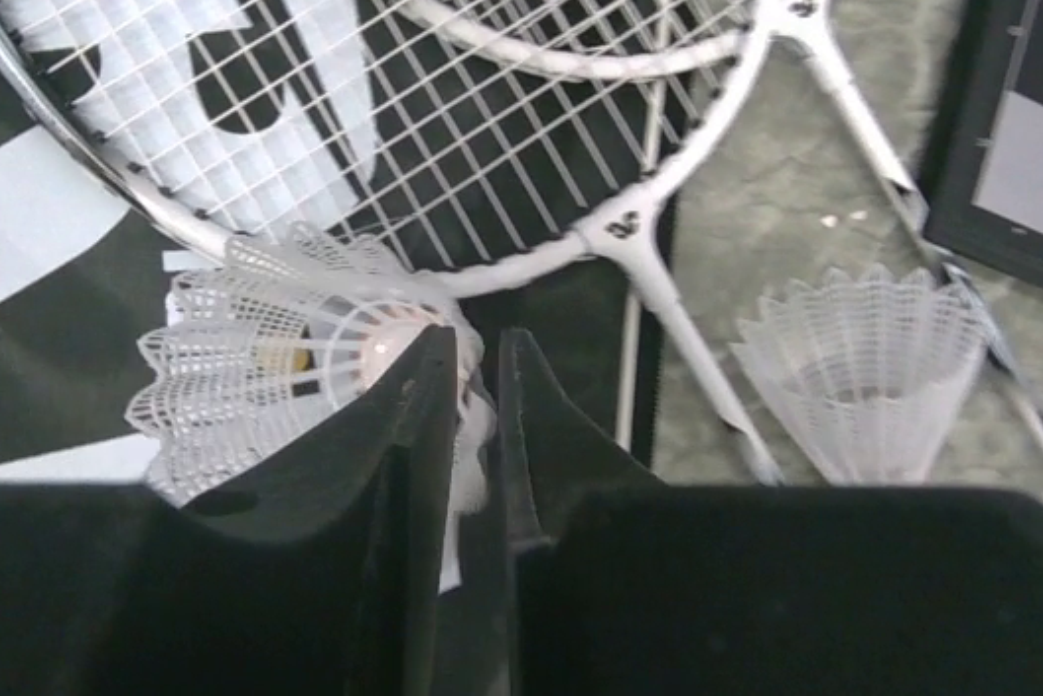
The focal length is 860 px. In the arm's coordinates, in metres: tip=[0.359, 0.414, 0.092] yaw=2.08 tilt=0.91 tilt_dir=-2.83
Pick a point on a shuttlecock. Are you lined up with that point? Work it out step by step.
Shuttlecock: at (858, 351)
Spot straight below the gripper: (423, 317)
Offset right in the image ≈ 0.133 m
Offset up in the image ≈ -0.014 m
Image right, in the arm's axes = (cos(yaw), sin(yaw)) = (cos(2.08), sin(2.08)) = (-0.487, 0.873)
Image up, in the arm's axes = (-sin(yaw), cos(yaw)) = (-0.873, -0.487)
Move = offset right × image right + offset up × image up = 0.133 × (-0.487, 0.873) + (-0.014) × (-0.873, -0.487) = (-0.053, 0.123) m
Goal = tip + move = (0.359, 0.414) + (-0.053, 0.123) = (0.306, 0.537) m
Length of the move = √((-0.053)² + 0.123²) = 0.134 m
Lined up (within 0.02 m)? 0.134 ≥ 0.02, so no
